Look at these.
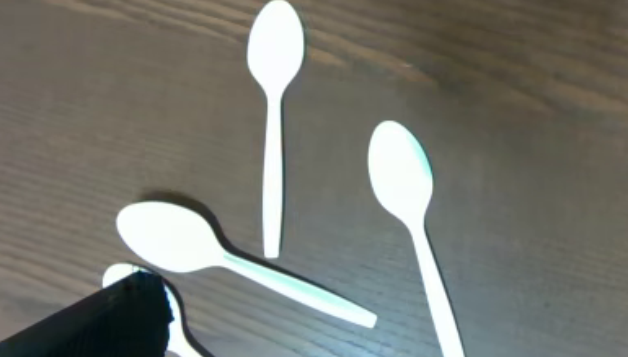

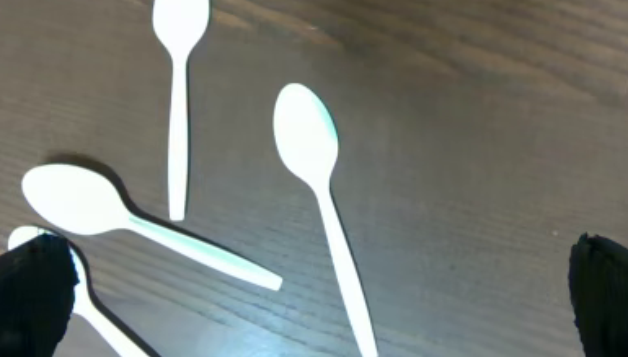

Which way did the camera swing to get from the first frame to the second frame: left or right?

Right.

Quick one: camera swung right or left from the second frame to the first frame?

Left.

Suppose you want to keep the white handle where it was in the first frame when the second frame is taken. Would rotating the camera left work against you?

No.

